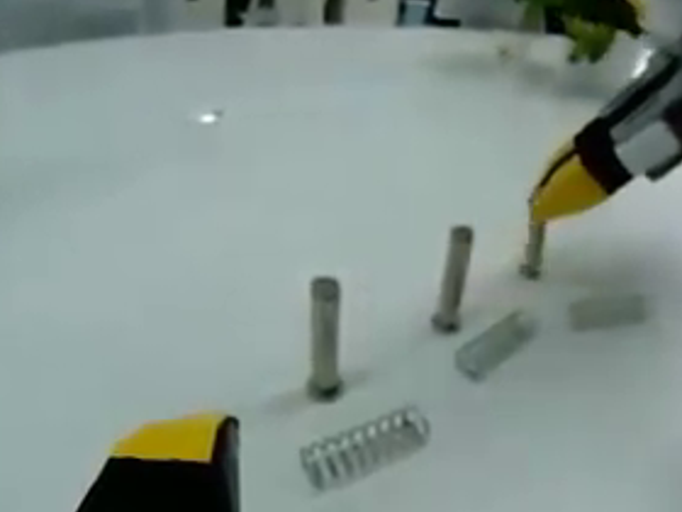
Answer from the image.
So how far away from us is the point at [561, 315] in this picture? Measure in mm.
280 mm, roughly.

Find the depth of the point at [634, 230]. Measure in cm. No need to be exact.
I'd say 37 cm.

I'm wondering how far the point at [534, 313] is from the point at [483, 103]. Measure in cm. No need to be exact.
It's about 48 cm.

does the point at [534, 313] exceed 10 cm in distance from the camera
Yes

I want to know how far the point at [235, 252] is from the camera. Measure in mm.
Estimated at 325 mm.

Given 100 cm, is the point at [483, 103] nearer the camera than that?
Yes

